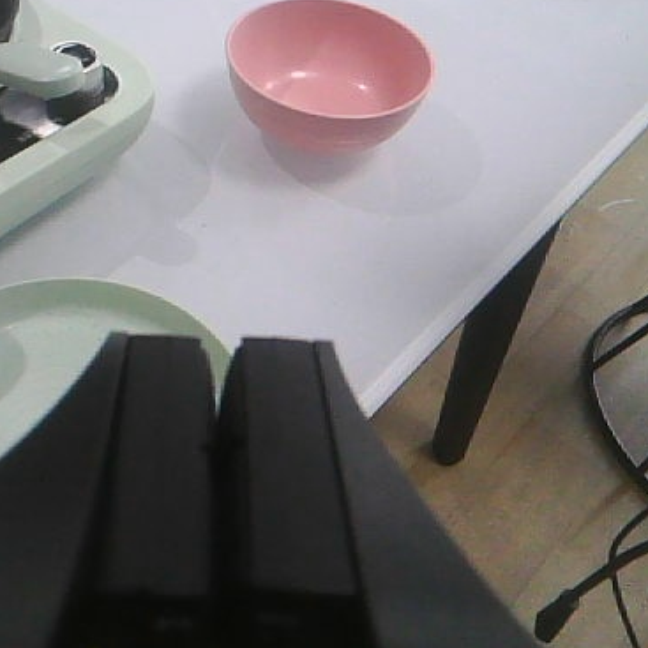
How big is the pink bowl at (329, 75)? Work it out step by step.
Physical span: about 13.2 cm
Edge pixels: (230, 75), (431, 75)
Span in the image = 431 - 230 = 201 px
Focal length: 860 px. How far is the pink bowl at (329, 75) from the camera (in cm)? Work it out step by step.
Depth = focal length * physical span / span in the image = 860 * 13.2 / 201 = 56.5 cm
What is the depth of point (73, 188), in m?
0.496
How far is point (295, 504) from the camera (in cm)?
7.9
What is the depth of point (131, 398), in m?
0.097
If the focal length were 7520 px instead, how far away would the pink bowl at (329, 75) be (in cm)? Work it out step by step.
Depth = focal length * physical span / span in the image = 7520 * 13.2 / 201 = 493.9 cm
